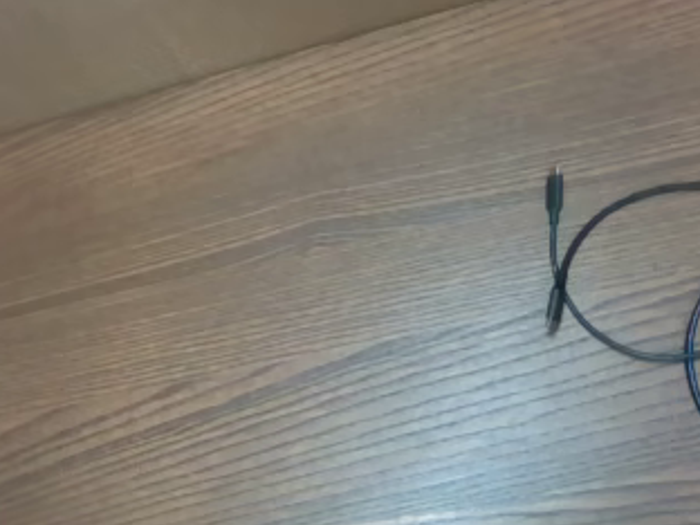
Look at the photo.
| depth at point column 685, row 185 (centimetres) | 50 |
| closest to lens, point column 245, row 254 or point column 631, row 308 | point column 631, row 308 |
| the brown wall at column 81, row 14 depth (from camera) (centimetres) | 54 |
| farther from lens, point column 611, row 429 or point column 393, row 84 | point column 393, row 84 |
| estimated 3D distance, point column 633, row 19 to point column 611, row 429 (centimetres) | 31 |
